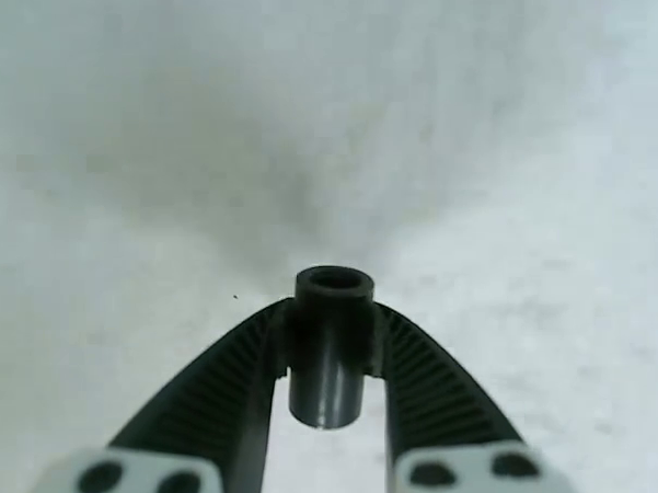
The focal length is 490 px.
Give the depth of the spot at pixel x=188, y=121 relative to the camera. I need it in inches. Digits only. 6.0
How far is the spot at pixel x=464, y=419 from me, looking through this camera, in inches? Digits only. 3.6
Work out how far the spot at pixel x=268, y=148 is from the camera's viewpoint. I need it in inches. Digits only. 6.1
Let me know the depth of the spot at pixel x=46, y=115. I need it in inches. Digits only. 5.9
What distance separates the spot at pixel x=354, y=282 from the camera, in inches? Digits only. 5.3
Guess how far the spot at pixel x=91, y=247 is from the lens. I need it in inches. Digits only. 6.4
